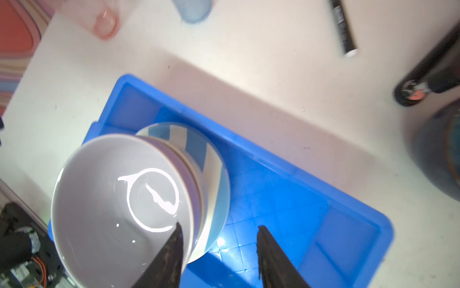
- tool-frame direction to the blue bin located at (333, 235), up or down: down
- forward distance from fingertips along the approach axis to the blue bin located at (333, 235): 3 inches
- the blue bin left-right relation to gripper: right
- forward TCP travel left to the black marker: 9 inches
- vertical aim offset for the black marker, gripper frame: 4 inches up
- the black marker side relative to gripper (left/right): right
